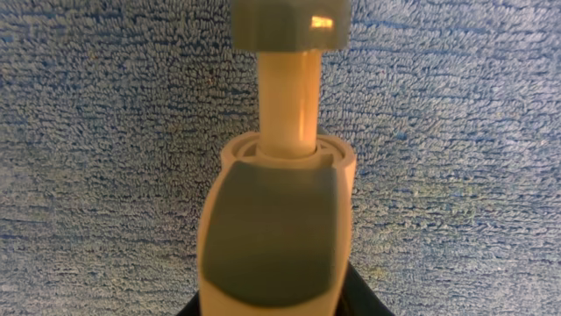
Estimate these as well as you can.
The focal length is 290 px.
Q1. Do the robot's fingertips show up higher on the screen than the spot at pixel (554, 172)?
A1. No.

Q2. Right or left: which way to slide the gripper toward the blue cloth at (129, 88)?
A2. The answer is left.

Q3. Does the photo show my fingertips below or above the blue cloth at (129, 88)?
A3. In the photo, the fingertips are below the blue cloth at (129, 88).

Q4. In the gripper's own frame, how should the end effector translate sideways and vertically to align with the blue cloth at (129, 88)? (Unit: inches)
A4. Move 2.3 in left and 2.0 in up.

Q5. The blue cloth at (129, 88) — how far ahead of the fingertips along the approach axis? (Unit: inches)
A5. About 1.4 in, forward only.

